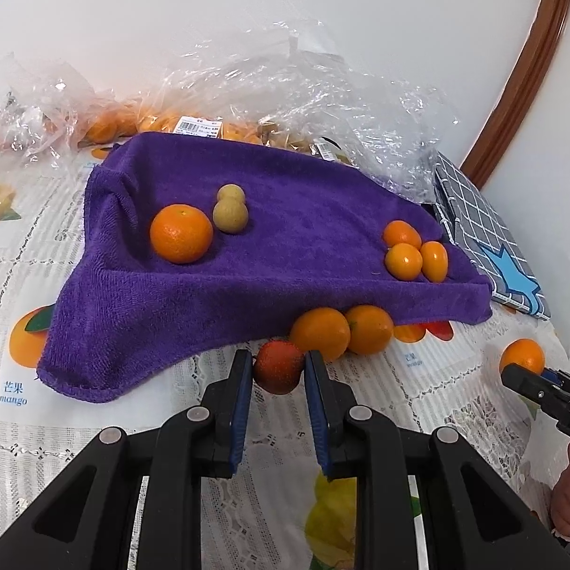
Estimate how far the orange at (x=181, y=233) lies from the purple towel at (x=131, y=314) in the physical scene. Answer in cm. They're about 7 centimetres apart.
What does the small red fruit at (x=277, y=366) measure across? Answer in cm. That'd be about 2 centimetres.
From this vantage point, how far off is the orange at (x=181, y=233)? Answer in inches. Maybe 6 inches.
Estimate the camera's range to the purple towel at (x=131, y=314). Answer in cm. Approximately 11 centimetres.
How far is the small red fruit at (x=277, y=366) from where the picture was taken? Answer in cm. Depth: 11 centimetres.
